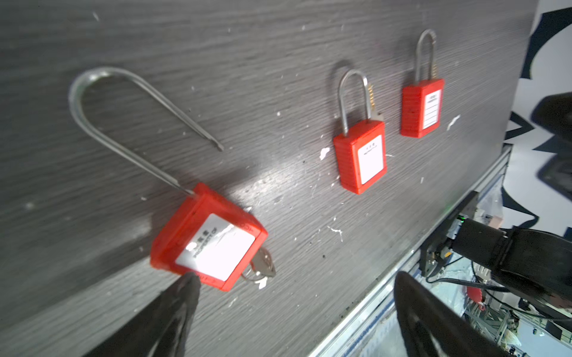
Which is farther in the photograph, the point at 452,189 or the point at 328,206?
the point at 452,189

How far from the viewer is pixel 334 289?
21.5cm

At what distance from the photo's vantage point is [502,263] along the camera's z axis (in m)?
0.29

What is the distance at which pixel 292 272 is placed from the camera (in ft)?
0.56

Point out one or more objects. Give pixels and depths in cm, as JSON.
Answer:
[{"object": "open padlock", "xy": [210, 244], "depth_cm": 10.4}]

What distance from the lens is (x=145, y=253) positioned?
0.10m

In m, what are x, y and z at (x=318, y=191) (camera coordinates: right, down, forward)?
(0.020, 0.016, 0.164)

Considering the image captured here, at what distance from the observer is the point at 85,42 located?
0.07 metres

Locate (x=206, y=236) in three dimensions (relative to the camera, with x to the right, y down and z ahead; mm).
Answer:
(-44, 32, 102)

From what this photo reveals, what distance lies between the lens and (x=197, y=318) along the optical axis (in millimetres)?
132

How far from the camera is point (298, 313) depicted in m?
0.19

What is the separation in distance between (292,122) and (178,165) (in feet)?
0.24

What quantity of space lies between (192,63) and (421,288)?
13.6 cm

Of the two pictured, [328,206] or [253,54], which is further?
[328,206]

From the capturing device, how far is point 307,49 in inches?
4.97

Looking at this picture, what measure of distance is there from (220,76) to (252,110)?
2.4cm

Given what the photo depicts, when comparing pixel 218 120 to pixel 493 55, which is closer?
pixel 218 120

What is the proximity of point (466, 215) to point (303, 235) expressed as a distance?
35.3cm
